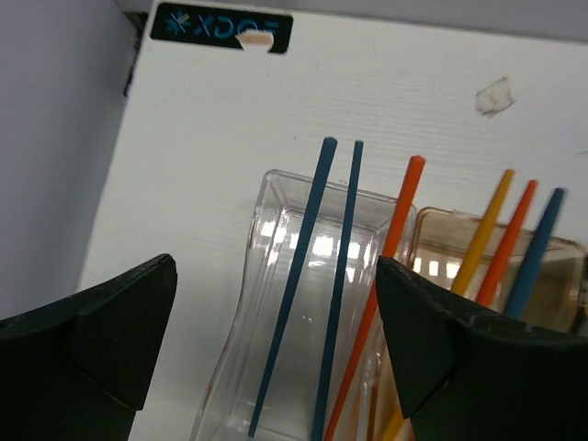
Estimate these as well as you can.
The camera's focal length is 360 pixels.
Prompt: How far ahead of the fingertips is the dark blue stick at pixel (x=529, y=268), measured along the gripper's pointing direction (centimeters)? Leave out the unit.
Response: 1.2

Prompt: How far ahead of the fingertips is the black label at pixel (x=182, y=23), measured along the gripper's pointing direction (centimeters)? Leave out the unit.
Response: 21.7

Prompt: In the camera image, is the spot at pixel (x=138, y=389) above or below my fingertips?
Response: Below

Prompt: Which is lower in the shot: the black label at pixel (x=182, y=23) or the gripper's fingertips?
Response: The gripper's fingertips

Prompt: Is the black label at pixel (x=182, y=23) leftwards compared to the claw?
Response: Yes

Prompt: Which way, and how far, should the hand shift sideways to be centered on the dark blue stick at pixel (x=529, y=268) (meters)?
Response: right 0.123

